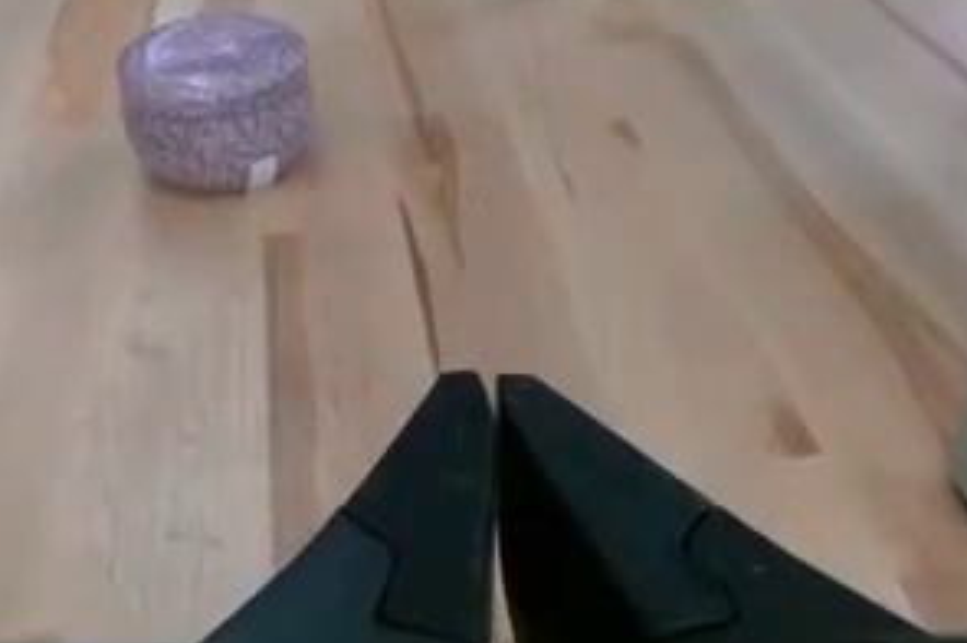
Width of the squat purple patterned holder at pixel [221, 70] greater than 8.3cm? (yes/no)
No
